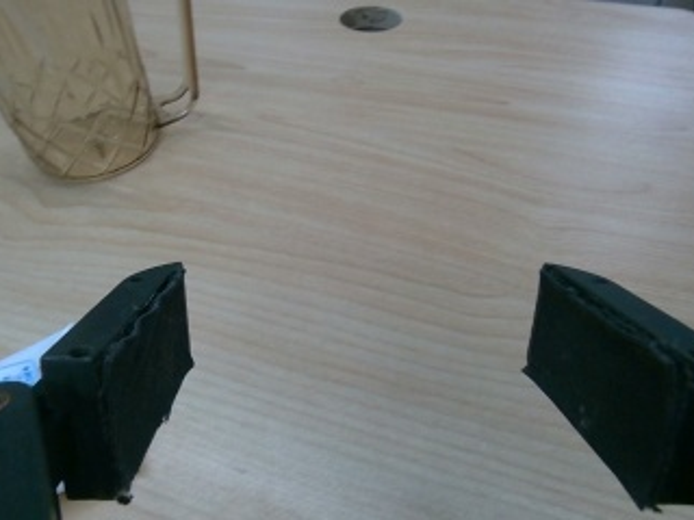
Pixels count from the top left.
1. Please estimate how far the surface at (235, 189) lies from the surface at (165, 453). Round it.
It's about 13 cm.
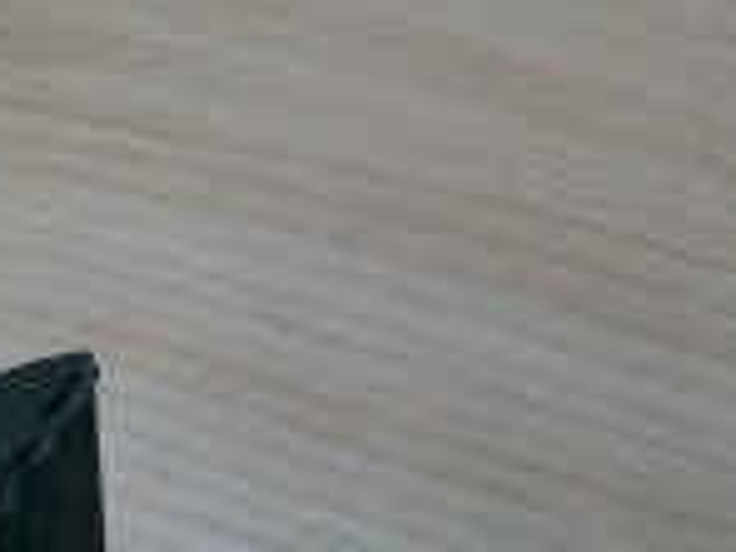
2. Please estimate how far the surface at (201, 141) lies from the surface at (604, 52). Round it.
It's about 8 cm.
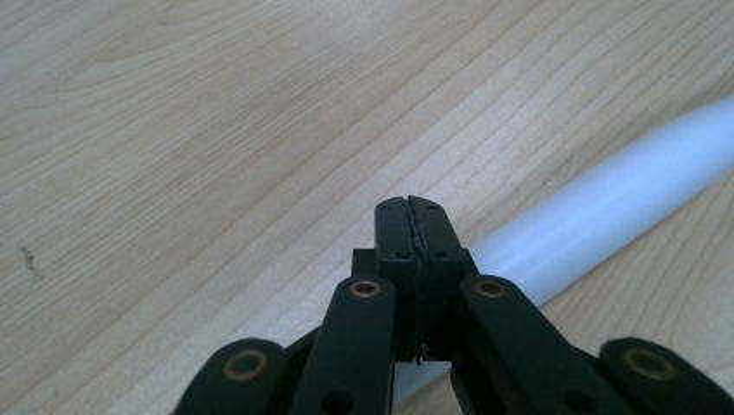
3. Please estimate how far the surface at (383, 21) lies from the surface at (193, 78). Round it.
It's about 9 cm.
